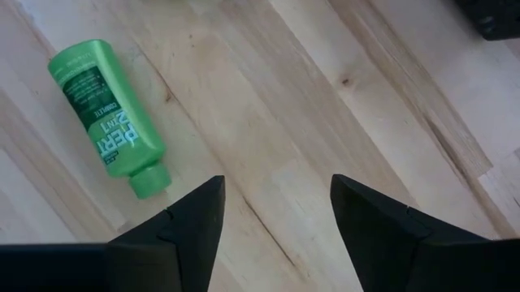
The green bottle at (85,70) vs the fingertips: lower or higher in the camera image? higher
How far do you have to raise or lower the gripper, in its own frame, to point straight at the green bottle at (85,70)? up: 0.043 meters
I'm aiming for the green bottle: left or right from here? left
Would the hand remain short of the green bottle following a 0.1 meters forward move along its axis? no
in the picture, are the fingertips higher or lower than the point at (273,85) lower
